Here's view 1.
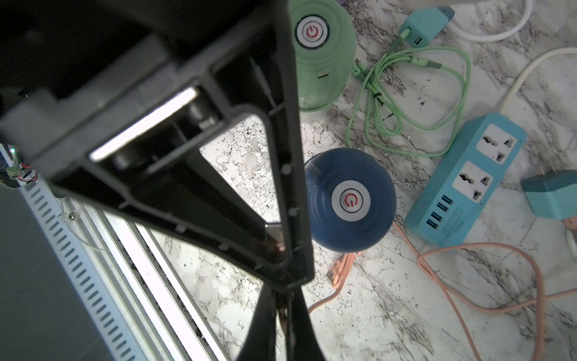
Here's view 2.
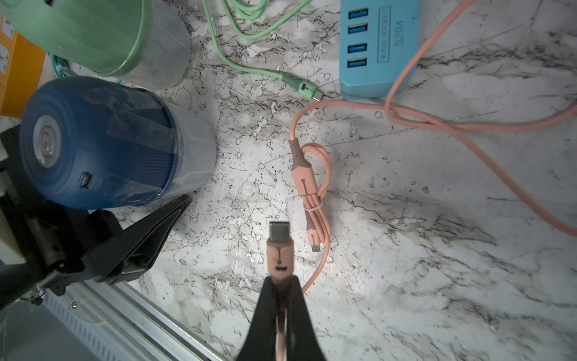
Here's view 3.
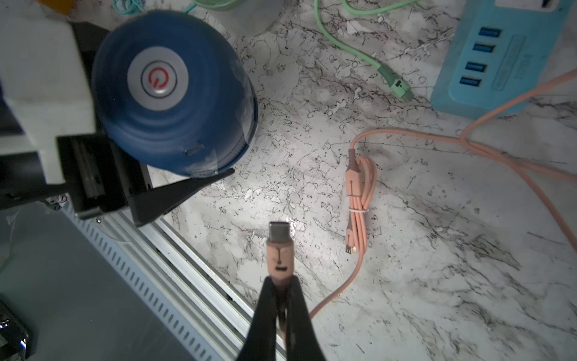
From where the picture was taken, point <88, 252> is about 340 mm away.
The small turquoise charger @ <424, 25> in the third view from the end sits 255 mm from the camera.
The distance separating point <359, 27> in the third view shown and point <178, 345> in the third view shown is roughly 443 mm.
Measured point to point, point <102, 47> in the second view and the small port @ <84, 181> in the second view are 100 mm apart.
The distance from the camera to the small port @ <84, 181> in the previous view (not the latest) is 125 mm.
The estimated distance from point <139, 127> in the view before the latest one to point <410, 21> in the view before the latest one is 193 mm.
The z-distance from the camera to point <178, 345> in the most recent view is 298 mm.
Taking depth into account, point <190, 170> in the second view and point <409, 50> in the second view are 189 mm apart.
